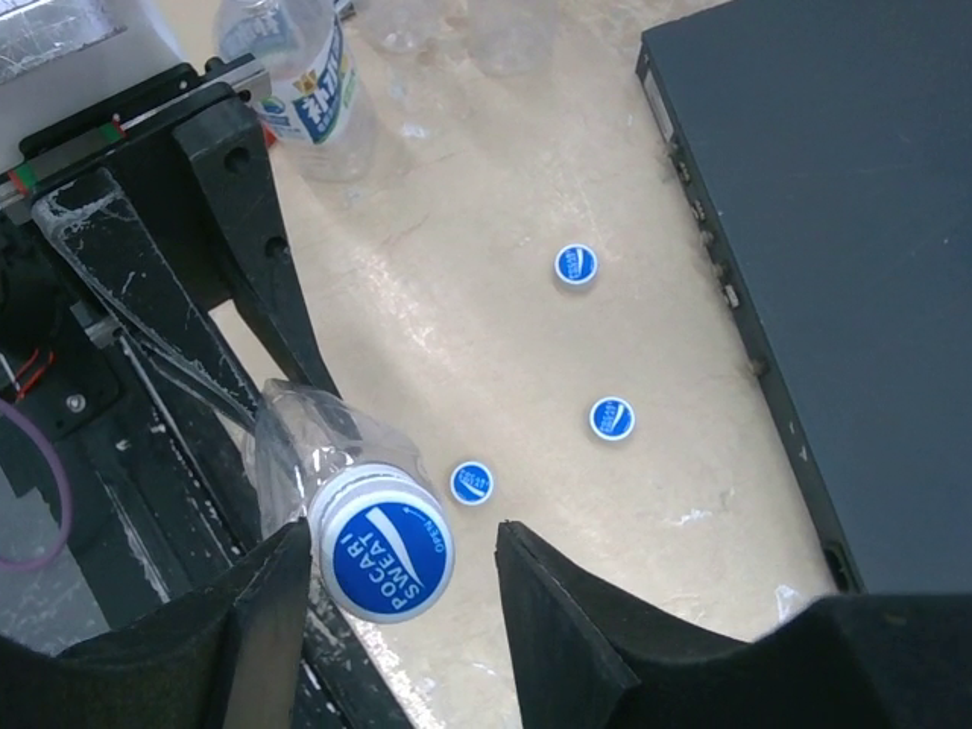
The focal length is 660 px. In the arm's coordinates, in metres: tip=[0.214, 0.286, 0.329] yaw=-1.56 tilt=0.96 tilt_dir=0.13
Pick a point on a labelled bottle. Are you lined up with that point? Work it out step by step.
Labelled bottle: pixel (333, 463)
Spot straight below the gripper: (403, 535)
Error right in the image ≈ -0.022 m
Error up in the image ≈ 0.017 m
Image right, in the arm's axes = (cos(yaw), sin(yaw)) = (cos(-1.56), sin(-1.56)) = (0.011, -1.000)
Image up, in the arm's axes = (-sin(yaw), cos(yaw)) = (1.000, 0.011)
Move = error right × image right + error up × image up = -0.022 × (0.011, -1.000) + 0.017 × (1.000, 0.011) = (0.017, 0.022) m
New position = tip + move = (0.214, 0.286) + (0.017, 0.022) = (0.231, 0.308) m
Length of the move = √(0.017² + 0.022²) = 0.028 m
Lined up (within 0.02 m)? 0.028 ≥ 0.02, so no
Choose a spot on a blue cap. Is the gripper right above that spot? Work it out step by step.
Blue cap: pixel (574, 261)
Spot straight below the gripper: (403, 535)
Error right in the image ≈ 0.070 m
Error up in the image ≈ 0.176 m
Image right, in the arm's axes = (cos(yaw), sin(yaw)) = (cos(-1.56), sin(-1.56)) = (0.011, -1.000)
Image up, in the arm's axes = (-sin(yaw), cos(yaw)) = (1.000, 0.011)
Move = error right × image right + error up × image up = 0.070 × (0.011, -1.000) + 0.176 × (1.000, 0.011) = (0.177, -0.068) m
New position = tip + move = (0.214, 0.286) + (0.177, -0.068) = (0.391, 0.218) m
Length of the move = √(0.177² + (-0.068)²) = 0.190 m
Lined up (within 0.02 m)? 0.190 ≥ 0.02, so no
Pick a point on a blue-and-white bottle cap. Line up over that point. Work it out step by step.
Blue-and-white bottle cap: pixel (609, 413)
Spot straight below the gripper: (403, 535)
Error right in the image ≈ 0.088 m
Error up in the image ≈ 0.070 m
Image right, in the arm's axes = (cos(yaw), sin(yaw)) = (cos(-1.56), sin(-1.56)) = (0.011, -1.000)
Image up, in the arm's axes = (-sin(yaw), cos(yaw)) = (1.000, 0.011)
Move = error right × image right + error up × image up = 0.088 × (0.011, -1.000) + 0.070 × (1.000, 0.011) = (0.071, -0.087) m
New position = tip + move = (0.214, 0.286) + (0.071, -0.087) = (0.285, 0.199) m
Length of the move = √(0.071² + (-0.087)²) = 0.112 m
Lined up already (within 0.02 m)? 0.112 ≥ 0.02, so no
